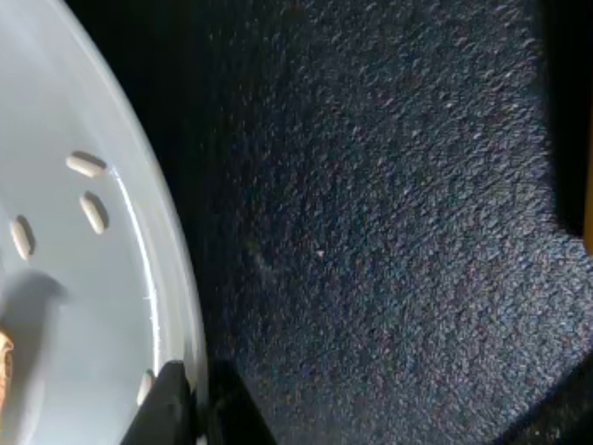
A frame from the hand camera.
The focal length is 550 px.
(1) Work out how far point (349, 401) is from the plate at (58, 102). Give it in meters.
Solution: 0.08
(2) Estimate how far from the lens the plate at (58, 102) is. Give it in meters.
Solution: 0.09
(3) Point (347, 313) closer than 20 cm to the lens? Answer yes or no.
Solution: yes
